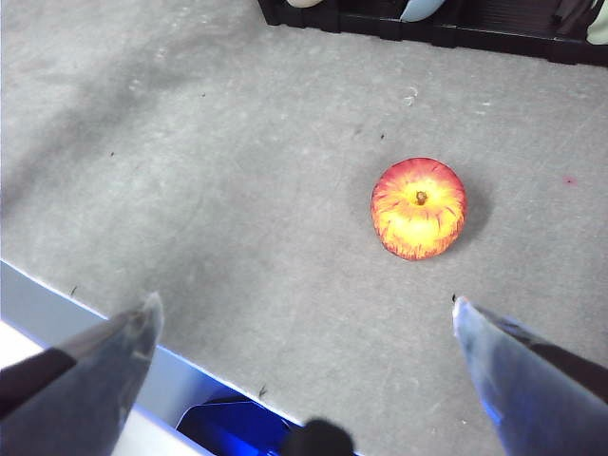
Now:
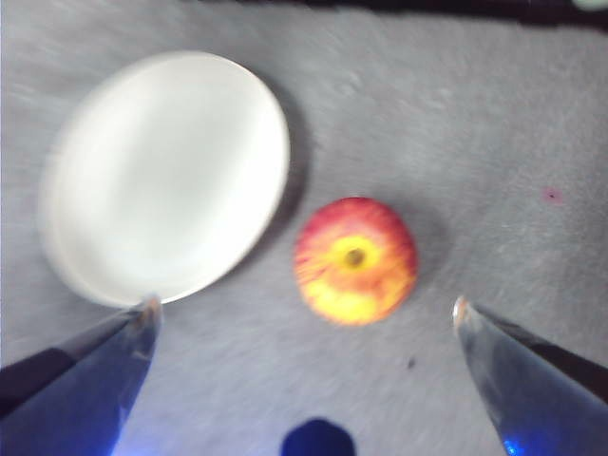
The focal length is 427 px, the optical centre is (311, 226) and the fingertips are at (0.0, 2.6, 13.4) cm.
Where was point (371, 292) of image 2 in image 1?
[433, 220]
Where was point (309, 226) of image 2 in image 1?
[387, 173]
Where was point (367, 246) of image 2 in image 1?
[430, 189]
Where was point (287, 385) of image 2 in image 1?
[349, 310]
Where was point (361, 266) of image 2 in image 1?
[425, 203]
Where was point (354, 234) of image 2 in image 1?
[421, 180]
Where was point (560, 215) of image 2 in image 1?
[576, 195]
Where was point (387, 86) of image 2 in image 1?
[440, 98]
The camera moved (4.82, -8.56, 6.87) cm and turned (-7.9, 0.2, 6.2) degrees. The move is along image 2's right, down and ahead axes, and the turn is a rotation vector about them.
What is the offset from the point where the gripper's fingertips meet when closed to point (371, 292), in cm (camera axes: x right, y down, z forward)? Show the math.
Same point in image 1: (433, 220)
Lens distortion: small
With the camera's turn undone = (433, 220) rotated by (7.9, -0.2, -6.2) degrees = (428, 147)
Disparity in y = 147 - 292 = -145 px
Pixels from centre = 147 - 226 = -79 px
Depth = (focal length · move down - pixels from centre · move ahead) / disparity = (427 · (-8.56) - (-79) · 6.87) / (-145) = (-3655.12 - (-542.73)) / (-145) = -3112.39 / (-145) = 21.5 cm
Right of the camera = (x - centre x) · depth / focal length = (371 - 311) · 21.5 / 427 = 3.0 cm
Down from the camera = (y - centre y) · depth / focal length = (292 - 226) · 21.5 / 427 = 3.3 cm
From the fingertips = (right, down, depth) - fingertips = (3.0, 3.3, 21.5) - (0.0, 2.6, 13.4) = (3.0, 0.7, 8.1) cm
Would closing now pinch that exact spot? no
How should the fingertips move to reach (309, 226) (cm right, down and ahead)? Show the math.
Same point in image 1: (387, 173)
Lens distortion: small
With the camera's turn undone = (387, 173) rotated by (7.9, -0.2, -6.2) degrees = (378, 104)
Disparity in y = 104 - 226 = -122 px
Pixels from centre = 104 - 226 = -122 px
Depth = (focal length · move down - pixels from centre · move ahead) / disparity = (427 · (-8.56) - (-122) · 6.87) / (-122) = (-3655.12 - (-838.14)) / (-122) = -2816.98 / (-122) = 23.1 cm
Right of the camera = (x - centre x) · depth / focal length = (309 - 311) · 23.1 / 427 = -0.1 cm
Down from the camera = (y - centre y) · depth / focal length = (226 - 226) · 23.1 / 427 = 0.0 cm
From the fingertips = (right, down, depth) - fingertips = (-0.1, 0.0, 23.1) - (0.0, 2.6, 13.4) = (-0.1, -2.6, 9.7) cm
Would closing now pinch that exact spot? no
